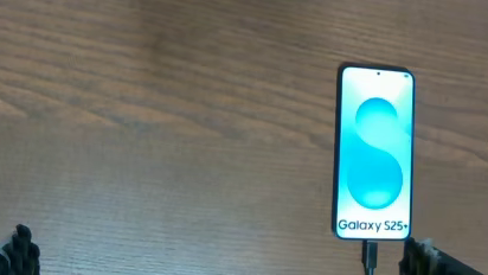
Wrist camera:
Q1. What's the range from the camera to the phone?
A) 214 mm
B) 80 mm
C) 130 mm
D) 350 mm
A1. D)

Q2. how long is the phone
A) 34 mm
B) 157 mm
C) 73 mm
D) 16 mm
A2. B)

